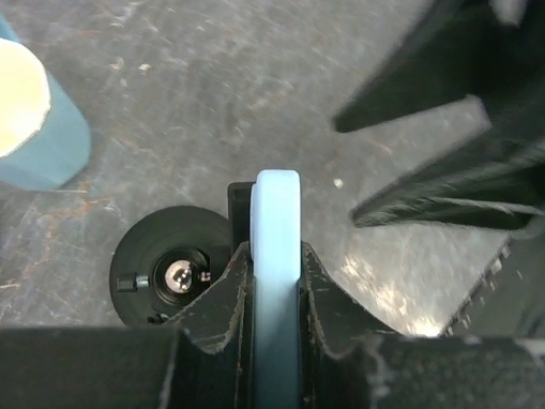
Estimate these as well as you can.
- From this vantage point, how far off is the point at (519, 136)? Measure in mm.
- 139 mm.
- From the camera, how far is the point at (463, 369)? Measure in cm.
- It's roughly 3.2 cm from the lens.
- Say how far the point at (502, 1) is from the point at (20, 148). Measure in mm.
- Approximately 260 mm.
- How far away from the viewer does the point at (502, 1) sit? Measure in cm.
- 16.8 cm from the camera.
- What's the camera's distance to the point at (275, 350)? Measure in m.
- Its depth is about 0.101 m.
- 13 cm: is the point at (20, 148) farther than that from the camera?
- yes
